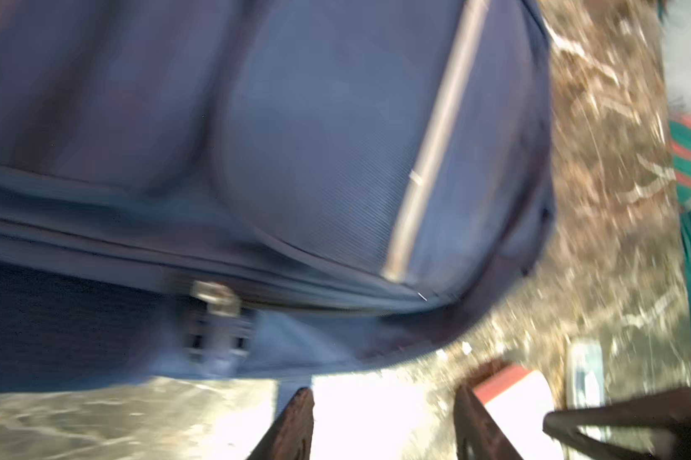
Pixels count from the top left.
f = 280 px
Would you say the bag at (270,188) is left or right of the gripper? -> left
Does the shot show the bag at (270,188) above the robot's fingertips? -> yes
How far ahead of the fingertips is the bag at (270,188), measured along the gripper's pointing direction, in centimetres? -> 6.8 cm
